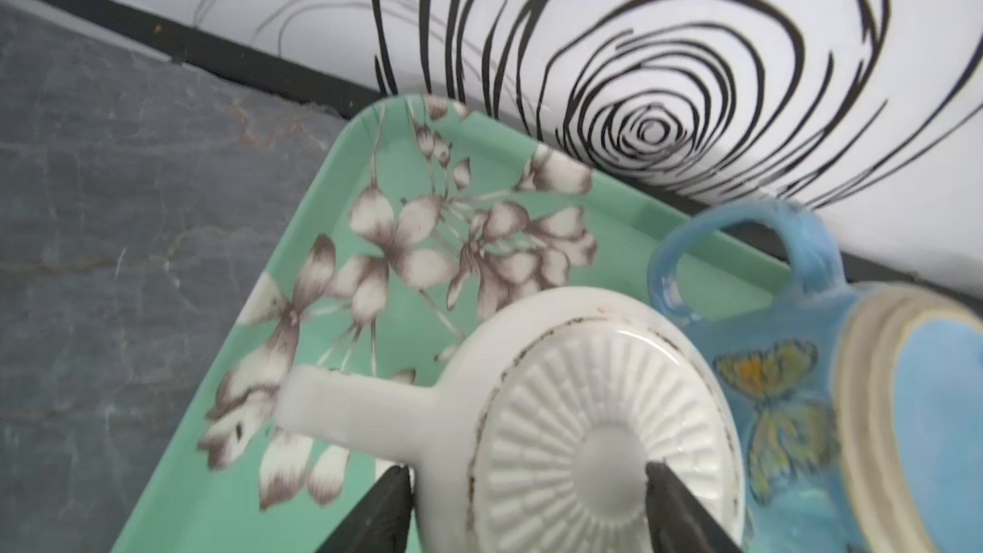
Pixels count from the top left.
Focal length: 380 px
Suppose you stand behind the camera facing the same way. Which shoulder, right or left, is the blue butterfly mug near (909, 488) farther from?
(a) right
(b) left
b
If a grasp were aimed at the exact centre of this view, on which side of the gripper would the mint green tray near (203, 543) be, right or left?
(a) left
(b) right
a
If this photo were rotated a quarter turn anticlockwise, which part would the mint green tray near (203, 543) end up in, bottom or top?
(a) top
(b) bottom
b
